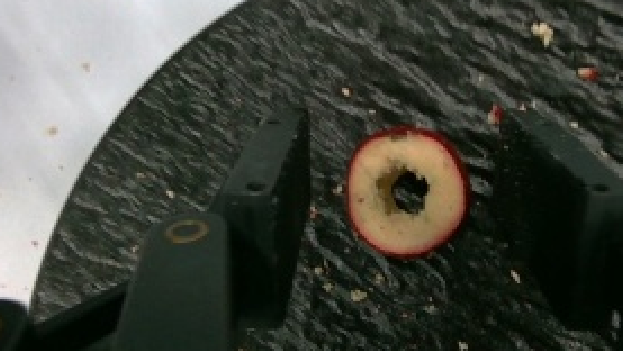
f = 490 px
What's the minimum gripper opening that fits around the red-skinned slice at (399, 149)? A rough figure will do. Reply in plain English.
Side to side, the width of the red-skinned slice at (399, 149) is about 3 cm.
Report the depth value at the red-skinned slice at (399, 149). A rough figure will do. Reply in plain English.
The red-skinned slice at (399, 149) has a depth from the camera of 11 cm.
